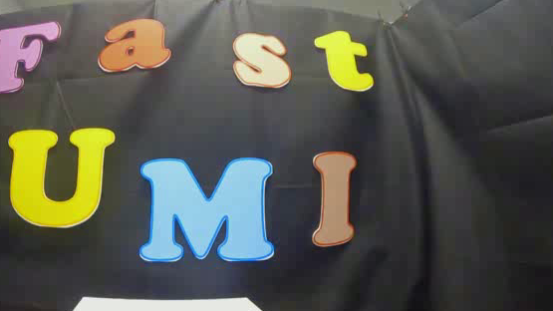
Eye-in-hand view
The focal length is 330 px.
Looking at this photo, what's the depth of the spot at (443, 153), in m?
Close to 0.945 m.

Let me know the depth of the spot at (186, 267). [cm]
I'd say 76.5 cm.

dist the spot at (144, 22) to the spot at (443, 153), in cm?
About 108.1 cm, straight-line.

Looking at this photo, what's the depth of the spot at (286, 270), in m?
The depth is 0.854 m.

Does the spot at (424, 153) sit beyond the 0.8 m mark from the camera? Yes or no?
yes

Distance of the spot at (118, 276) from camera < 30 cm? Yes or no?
no

